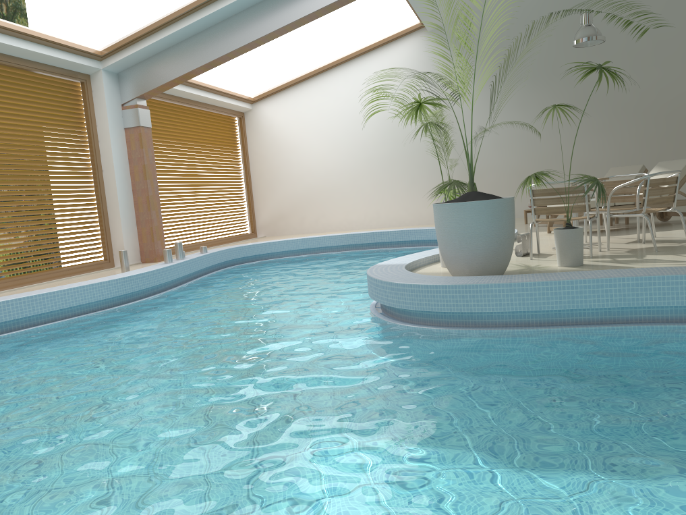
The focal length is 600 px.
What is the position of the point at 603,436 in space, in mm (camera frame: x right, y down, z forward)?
(1020, 700, 2344)

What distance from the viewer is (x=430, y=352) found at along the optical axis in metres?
3.78

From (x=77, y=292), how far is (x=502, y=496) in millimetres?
5662

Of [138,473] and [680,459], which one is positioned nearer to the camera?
[680,459]

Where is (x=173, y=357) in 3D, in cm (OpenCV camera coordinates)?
(-122, 71, 428)

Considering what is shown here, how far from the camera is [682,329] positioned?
3.79 m

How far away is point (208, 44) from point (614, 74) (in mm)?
6145

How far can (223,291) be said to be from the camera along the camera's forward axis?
7.44 meters

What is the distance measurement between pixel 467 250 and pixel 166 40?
641cm

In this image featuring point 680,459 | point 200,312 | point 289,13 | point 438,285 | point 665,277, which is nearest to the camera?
point 680,459

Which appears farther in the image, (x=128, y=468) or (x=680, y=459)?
(x=128, y=468)

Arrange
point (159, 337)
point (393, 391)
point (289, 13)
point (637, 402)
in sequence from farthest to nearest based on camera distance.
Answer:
point (289, 13) > point (159, 337) > point (393, 391) > point (637, 402)

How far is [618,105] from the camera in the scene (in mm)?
11981

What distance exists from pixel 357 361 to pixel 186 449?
1.39 m

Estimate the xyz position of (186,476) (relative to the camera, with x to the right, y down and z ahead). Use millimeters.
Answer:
(-608, 852, 2326)

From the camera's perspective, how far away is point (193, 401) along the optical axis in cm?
324

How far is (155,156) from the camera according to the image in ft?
36.8

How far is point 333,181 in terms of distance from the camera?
547 inches

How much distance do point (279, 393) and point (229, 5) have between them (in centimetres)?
691

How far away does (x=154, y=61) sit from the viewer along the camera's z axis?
9316 millimetres

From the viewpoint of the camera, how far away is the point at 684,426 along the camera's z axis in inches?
93.3

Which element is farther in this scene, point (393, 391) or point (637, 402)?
point (393, 391)

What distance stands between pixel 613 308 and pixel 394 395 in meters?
1.92
